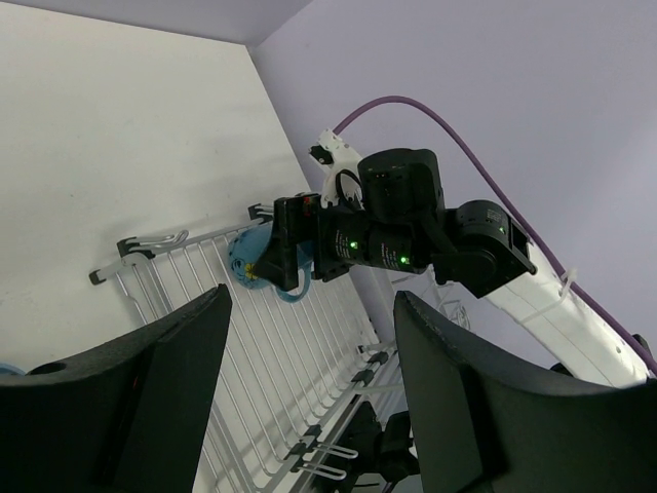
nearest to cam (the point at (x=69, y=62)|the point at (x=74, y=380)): the point at (x=74, y=380)
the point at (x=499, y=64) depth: 651mm
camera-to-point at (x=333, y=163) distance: 431mm
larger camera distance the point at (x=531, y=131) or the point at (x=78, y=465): the point at (x=531, y=131)
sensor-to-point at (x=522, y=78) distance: 643mm
